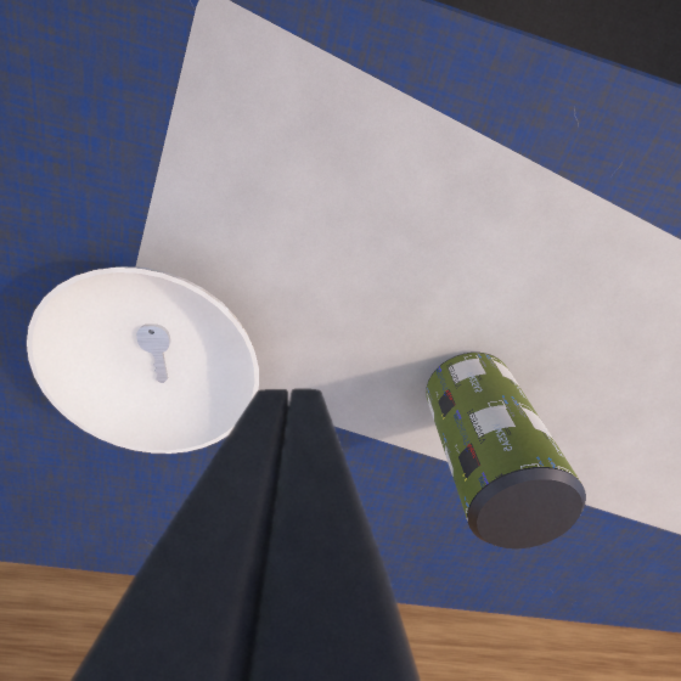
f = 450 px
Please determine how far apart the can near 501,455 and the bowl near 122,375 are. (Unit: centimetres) roughly 26 centimetres
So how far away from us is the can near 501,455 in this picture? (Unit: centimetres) roughly 25 centimetres
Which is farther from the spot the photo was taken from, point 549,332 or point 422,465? point 422,465
